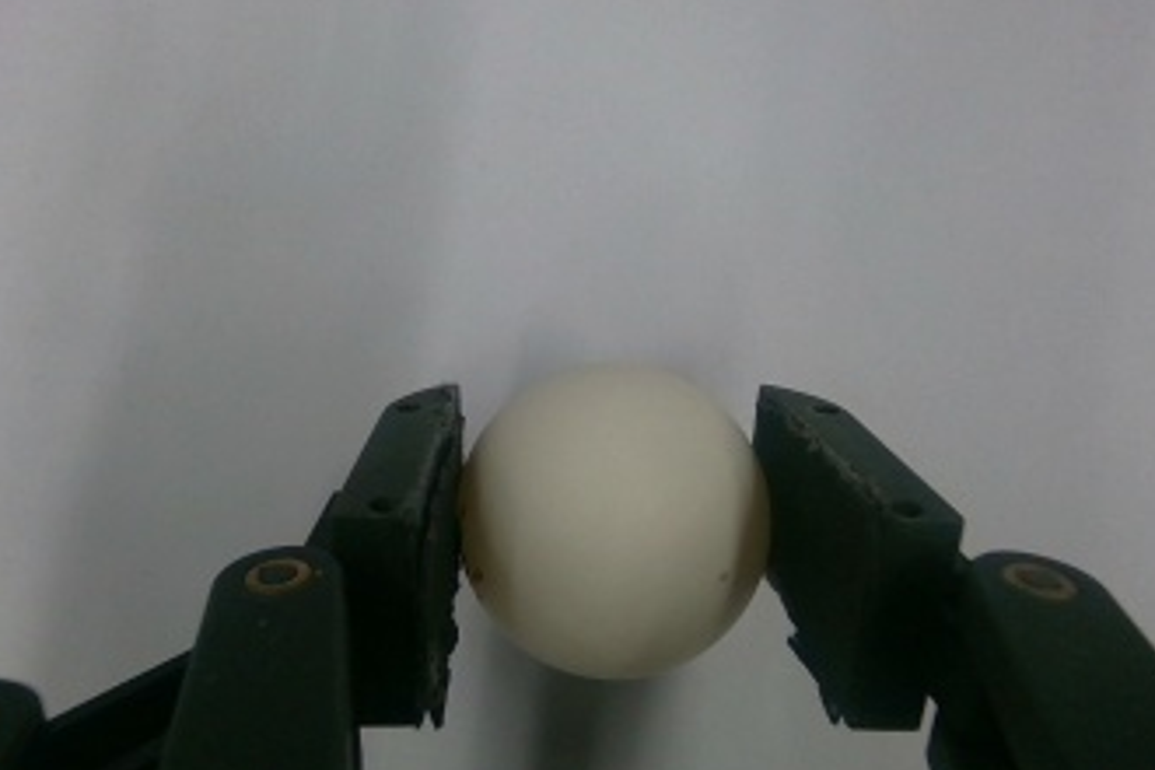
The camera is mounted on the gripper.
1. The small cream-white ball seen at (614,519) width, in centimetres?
3
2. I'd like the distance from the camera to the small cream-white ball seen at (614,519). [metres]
0.08
